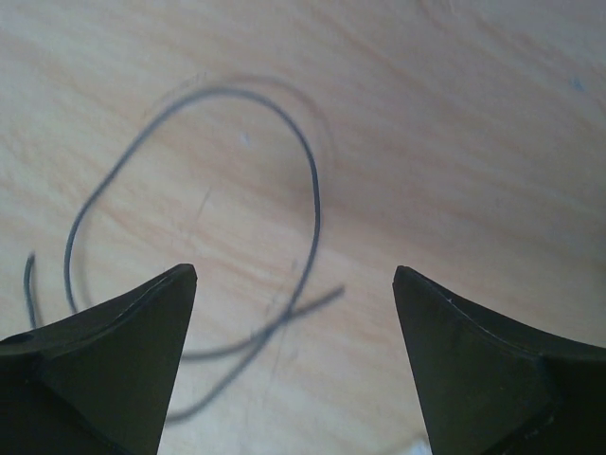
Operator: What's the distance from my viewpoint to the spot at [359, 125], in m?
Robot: 0.194 meters.
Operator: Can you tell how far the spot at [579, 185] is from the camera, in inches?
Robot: The camera is 7.4 inches from the spot at [579, 185].
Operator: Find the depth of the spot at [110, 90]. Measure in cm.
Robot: 20.2 centimeters.
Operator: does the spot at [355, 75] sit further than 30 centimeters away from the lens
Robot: No
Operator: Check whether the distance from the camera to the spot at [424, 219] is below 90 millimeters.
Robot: No
